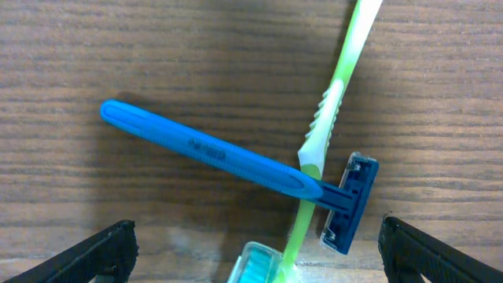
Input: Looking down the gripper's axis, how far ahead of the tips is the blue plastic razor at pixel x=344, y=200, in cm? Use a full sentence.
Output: The remaining forward travel before the fingers are even with the blue plastic razor at pixel x=344, y=200 is 1.3 centimetres.
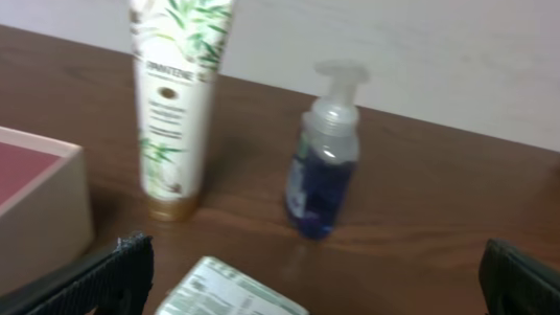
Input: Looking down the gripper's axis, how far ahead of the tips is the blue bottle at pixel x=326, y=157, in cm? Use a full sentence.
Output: The remaining forward travel before the fingers are even with the blue bottle at pixel x=326, y=157 is 18.3 centimetres.
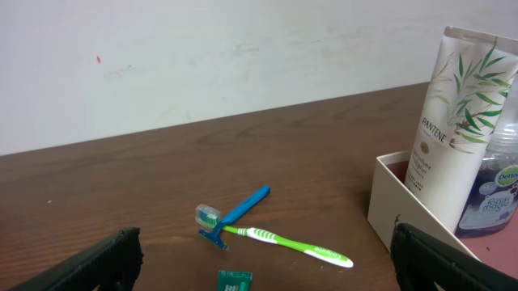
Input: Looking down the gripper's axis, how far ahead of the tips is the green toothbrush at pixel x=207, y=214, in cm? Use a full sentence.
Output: The remaining forward travel before the fingers are even with the green toothbrush at pixel x=207, y=214 is 17.9 centimetres.
